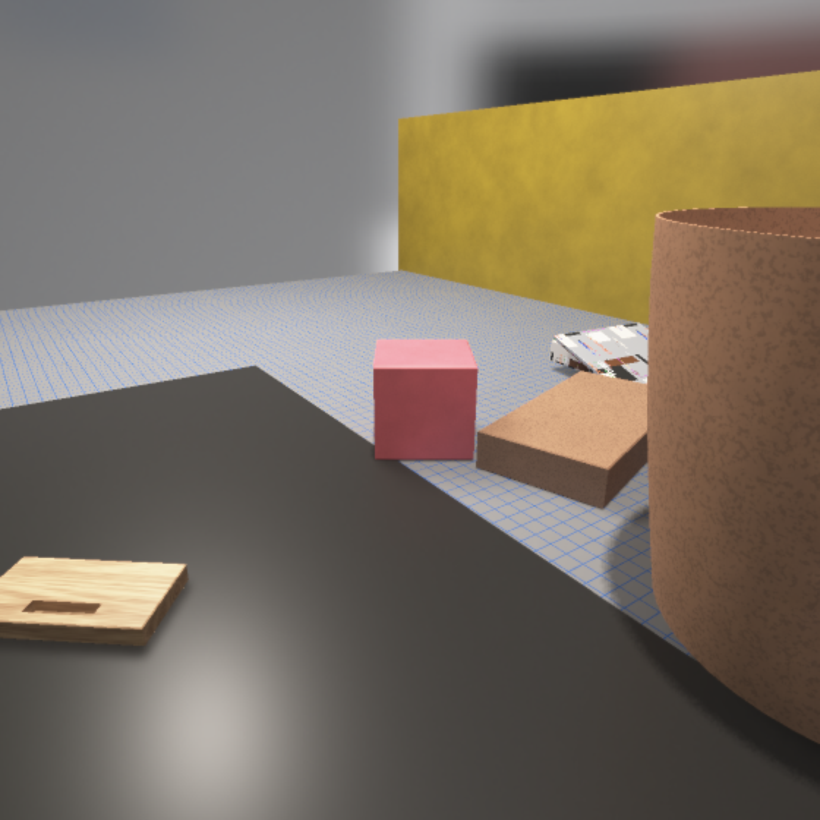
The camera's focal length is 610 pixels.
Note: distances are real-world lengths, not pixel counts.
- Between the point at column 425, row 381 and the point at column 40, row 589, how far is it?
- 217 mm
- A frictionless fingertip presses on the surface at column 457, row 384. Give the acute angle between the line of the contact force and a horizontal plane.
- 0 degrees
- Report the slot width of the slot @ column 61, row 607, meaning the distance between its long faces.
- 7 mm
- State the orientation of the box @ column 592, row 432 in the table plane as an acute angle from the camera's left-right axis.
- 52 degrees
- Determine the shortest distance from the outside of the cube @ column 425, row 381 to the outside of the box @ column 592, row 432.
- 6 mm
